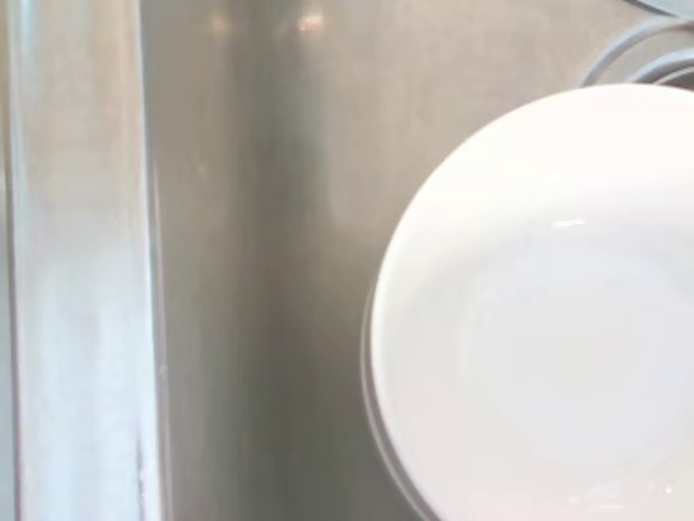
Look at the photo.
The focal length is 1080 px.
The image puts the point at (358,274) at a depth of 18 inches.
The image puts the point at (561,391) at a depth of 14 inches.
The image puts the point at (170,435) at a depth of 9 inches.
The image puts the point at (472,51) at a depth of 18 inches.
